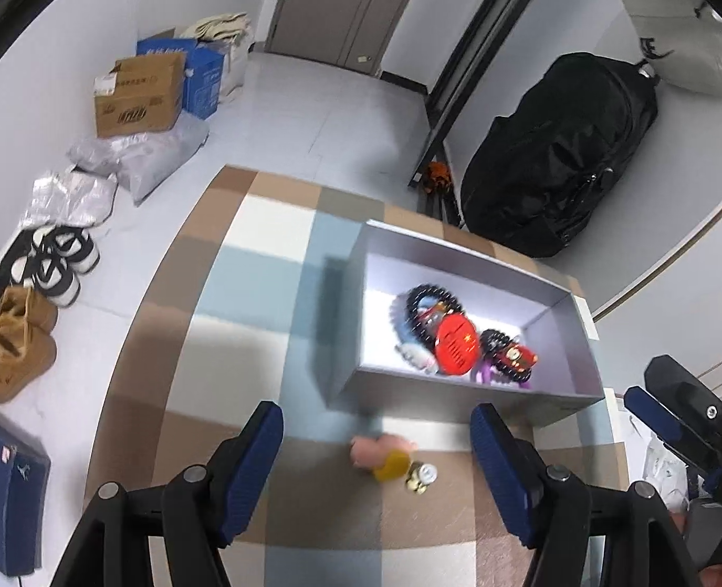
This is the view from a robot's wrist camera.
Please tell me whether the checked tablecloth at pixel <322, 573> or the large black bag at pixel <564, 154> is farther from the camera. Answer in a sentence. The large black bag is the farther one.
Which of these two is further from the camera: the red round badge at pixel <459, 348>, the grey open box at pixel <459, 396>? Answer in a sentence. It would be the red round badge.
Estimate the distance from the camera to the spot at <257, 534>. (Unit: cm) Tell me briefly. 12.3 cm or so.
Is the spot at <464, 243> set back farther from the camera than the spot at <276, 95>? no
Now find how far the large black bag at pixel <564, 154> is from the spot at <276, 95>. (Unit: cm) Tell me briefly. Somewhere around 142.2 cm.
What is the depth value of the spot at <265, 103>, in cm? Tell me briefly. Close to 126.2 cm.
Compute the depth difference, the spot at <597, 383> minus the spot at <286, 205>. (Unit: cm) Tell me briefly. About -9.0 cm.
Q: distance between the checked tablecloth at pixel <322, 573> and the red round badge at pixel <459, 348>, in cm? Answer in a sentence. That's roughly 16.1 cm.
